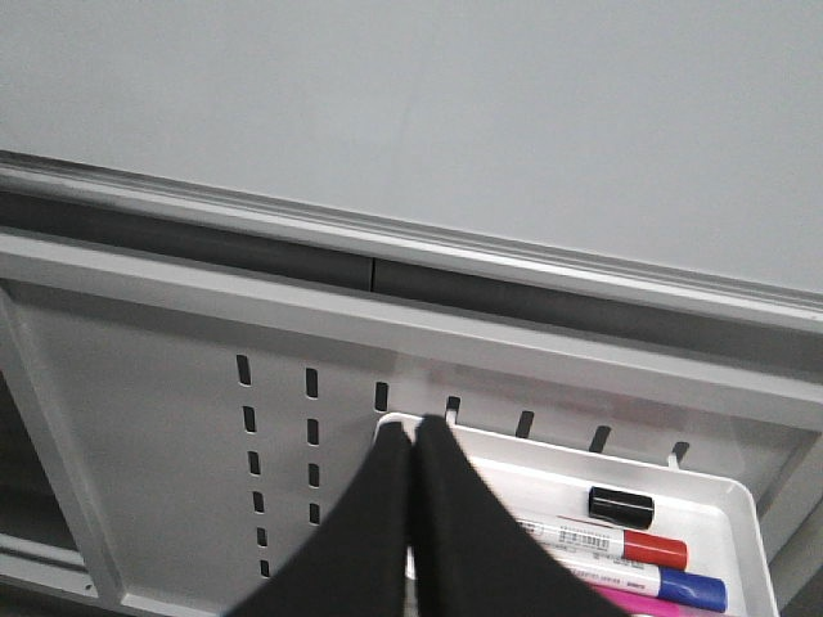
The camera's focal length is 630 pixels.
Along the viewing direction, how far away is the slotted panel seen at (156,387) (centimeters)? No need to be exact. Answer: 38cm
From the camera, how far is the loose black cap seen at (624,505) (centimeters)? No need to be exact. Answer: 34cm
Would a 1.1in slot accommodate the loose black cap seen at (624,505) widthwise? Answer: Yes
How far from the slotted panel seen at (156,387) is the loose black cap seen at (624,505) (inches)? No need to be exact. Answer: 11in
